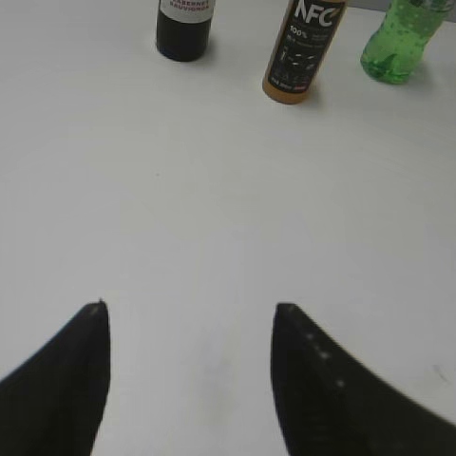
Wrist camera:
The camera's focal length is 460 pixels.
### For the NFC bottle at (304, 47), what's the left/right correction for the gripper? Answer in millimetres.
right: 114

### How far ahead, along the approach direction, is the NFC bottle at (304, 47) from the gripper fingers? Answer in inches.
15.2

